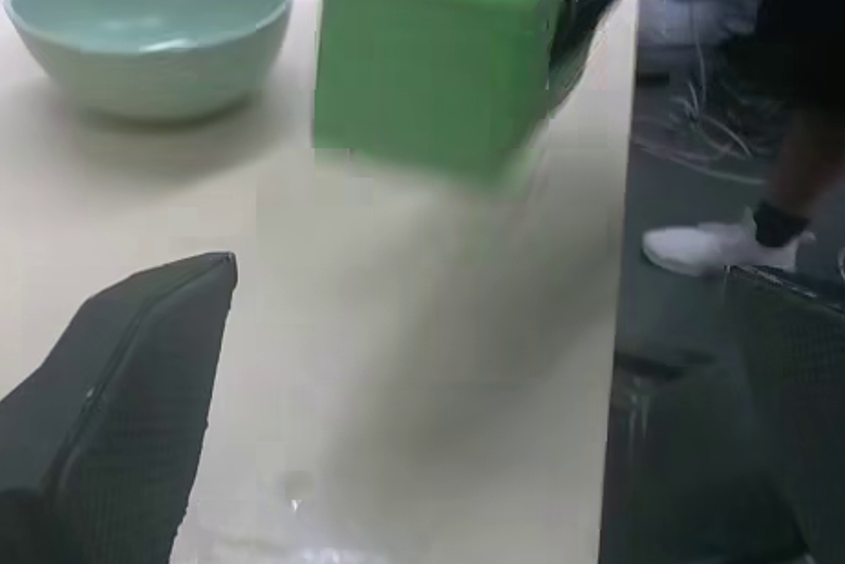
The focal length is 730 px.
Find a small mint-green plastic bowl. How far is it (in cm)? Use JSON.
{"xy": [178, 24], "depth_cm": 39.8}
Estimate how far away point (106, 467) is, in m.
0.06
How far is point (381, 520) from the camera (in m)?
0.23
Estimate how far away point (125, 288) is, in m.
0.08
